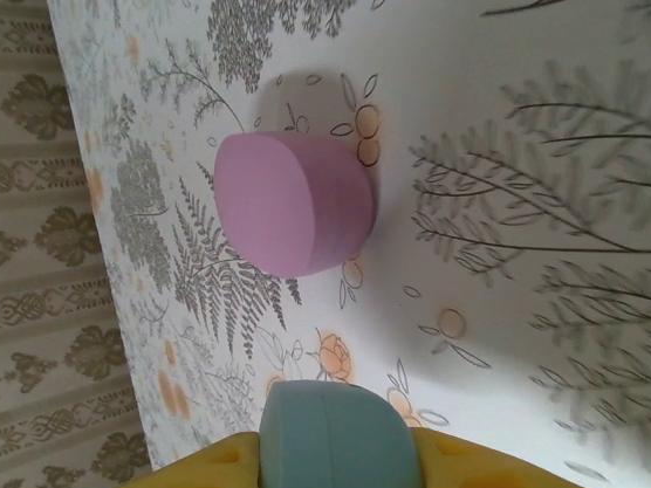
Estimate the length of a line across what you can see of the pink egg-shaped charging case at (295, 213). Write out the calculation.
Real size ~ 3.9 cm
Endpoints: (295, 132), (295, 276)
Apparent size = 276 - 132 = 144 px
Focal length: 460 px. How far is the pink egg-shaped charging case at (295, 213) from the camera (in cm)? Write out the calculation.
Distance from the camera = focal length * real size / apparent size = 460 * 3.9 / 144 = 12.5 cm
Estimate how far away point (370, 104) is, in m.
0.122
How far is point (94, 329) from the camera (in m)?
0.548
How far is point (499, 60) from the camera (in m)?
0.091
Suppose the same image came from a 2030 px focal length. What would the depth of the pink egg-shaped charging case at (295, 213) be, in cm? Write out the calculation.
Distance from the camera = focal length * real size / apparent size = 2030 * 3.9 / 144 = 55.0 cm
